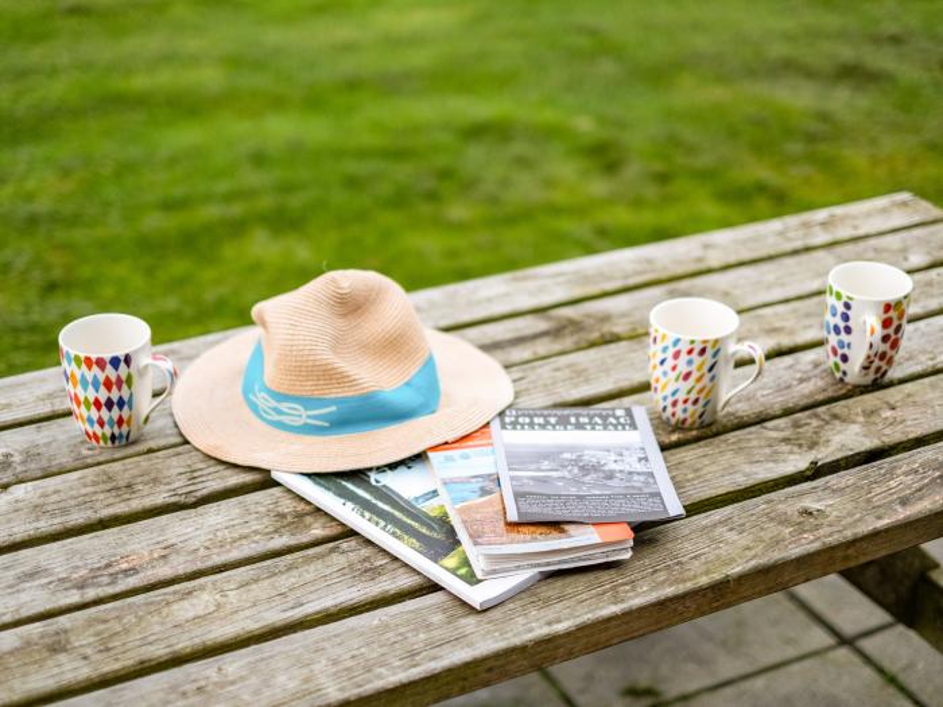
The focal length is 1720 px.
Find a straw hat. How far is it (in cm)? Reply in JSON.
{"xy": [337, 381], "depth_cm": 157.5}
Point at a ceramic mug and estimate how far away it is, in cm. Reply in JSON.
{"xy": [111, 376], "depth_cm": 154.0}
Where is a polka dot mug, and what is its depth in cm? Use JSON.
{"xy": [695, 360], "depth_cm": 156.6}
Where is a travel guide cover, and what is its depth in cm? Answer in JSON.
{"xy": [404, 524], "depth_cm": 146.3}
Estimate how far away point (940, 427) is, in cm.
160.6
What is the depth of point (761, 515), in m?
1.487
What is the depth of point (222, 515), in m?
1.495
